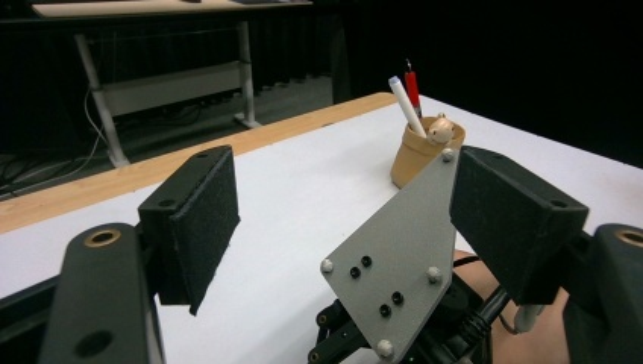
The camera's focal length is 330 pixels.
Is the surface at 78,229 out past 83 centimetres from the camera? No.
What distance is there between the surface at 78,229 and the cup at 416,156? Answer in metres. 0.379
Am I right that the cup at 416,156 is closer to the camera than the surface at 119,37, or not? Yes.
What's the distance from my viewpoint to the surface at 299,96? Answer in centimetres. 253.3
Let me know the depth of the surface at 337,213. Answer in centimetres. 38.5
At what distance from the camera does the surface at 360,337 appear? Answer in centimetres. 19.1
